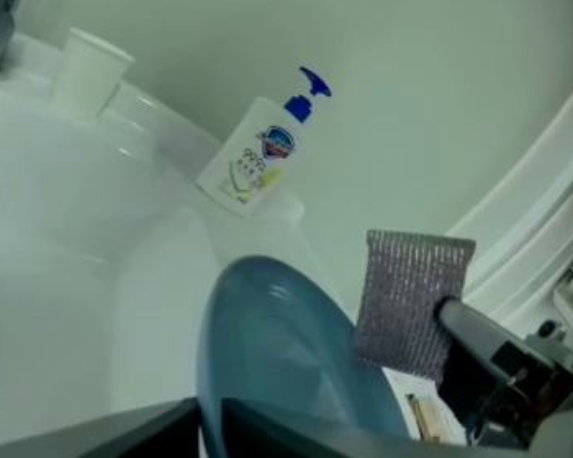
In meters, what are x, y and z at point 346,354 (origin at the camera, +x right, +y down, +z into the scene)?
(0.059, 0.110, 0.210)

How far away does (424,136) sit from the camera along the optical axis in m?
0.675

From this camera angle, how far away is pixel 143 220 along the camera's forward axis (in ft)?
0.840

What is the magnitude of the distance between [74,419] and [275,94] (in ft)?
1.875

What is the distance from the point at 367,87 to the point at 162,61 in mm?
414

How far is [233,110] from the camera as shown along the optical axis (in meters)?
0.453

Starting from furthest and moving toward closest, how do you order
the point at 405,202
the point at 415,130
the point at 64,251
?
the point at 405,202 → the point at 415,130 → the point at 64,251

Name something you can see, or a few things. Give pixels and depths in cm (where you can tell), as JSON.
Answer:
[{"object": "scrubber", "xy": [411, 300], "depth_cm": 20.1}, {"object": "plate", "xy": [282, 352]}]

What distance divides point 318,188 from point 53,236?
0.566 m

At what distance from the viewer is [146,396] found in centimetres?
15.9

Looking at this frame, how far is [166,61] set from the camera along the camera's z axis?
359 millimetres

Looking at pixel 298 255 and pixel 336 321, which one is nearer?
pixel 336 321

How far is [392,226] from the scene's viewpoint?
0.835 metres

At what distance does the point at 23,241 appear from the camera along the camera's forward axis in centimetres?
16.3

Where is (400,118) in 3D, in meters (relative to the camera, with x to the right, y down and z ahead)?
(0.287, -0.274, 0.616)

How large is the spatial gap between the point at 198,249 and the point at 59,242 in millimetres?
160

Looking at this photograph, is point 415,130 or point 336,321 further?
point 415,130

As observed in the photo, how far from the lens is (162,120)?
0.288 metres
